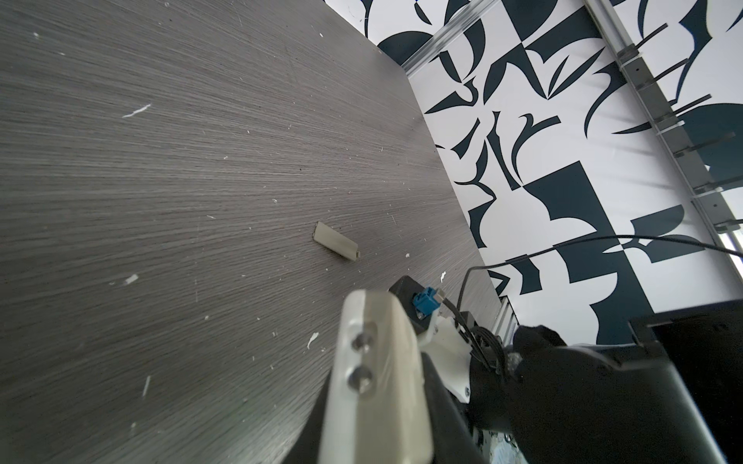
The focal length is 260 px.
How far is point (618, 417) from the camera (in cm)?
10.5
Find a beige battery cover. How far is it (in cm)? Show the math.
Pixel: (336, 242)
Endpoints: (314, 229), (359, 256)
Size in the image = √((359 - 314)² + (256 - 229)²) = 52 px
True size ≈ 6.0 cm
Depth = focal length · true size / size in the image = 260 · 6.0 / 52 = 30.0 cm
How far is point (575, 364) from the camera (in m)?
0.116
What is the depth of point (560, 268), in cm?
67.5
